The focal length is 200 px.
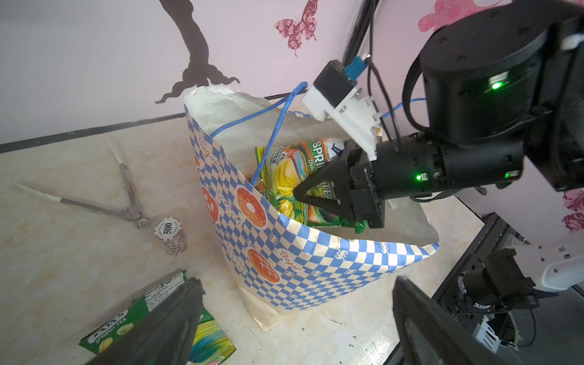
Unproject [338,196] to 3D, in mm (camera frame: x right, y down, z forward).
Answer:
(46, 22, 217)

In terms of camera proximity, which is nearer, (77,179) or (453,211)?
(77,179)

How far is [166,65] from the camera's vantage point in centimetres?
53.2

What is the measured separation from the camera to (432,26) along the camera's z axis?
62.9 cm

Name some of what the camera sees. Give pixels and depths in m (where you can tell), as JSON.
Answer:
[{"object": "blue cord handle", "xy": [274, 132]}, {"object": "paper bag", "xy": [284, 252], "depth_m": 0.173}]

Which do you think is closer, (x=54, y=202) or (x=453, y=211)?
(x=54, y=202)

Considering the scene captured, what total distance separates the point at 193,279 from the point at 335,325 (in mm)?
378

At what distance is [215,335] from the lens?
1.038ft

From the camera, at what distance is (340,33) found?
2.617 feet

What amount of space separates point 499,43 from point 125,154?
2.085ft

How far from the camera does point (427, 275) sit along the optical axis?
18.65 inches

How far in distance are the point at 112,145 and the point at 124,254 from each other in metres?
0.265

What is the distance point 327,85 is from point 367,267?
15.6 centimetres

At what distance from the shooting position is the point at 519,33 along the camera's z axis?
109 mm

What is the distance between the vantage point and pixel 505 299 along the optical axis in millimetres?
382

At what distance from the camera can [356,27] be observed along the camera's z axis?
2.635ft

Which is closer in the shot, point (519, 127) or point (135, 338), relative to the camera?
point (135, 338)

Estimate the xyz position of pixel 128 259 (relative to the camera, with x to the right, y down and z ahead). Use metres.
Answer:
(-0.297, 0.142, 0.362)
